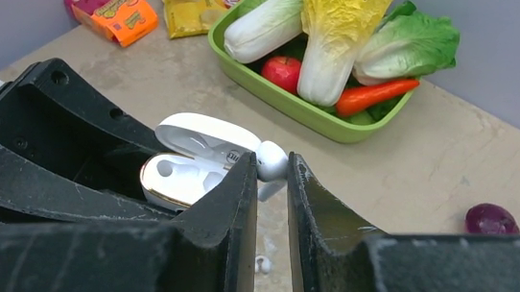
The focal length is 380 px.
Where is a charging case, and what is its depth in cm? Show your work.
Location: (207, 143)
Edges: (144, 193), (225, 121)
Size in the image = √((225 - 144)² + (193 - 121)²) = 108 px
True size ≈ 5.0 cm
Distance from the camera = focal length × true size / size in the image = 380 × 5.0 / 108 = 17.6 cm
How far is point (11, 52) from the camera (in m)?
0.72
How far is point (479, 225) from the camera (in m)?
0.52
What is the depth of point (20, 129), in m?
0.17
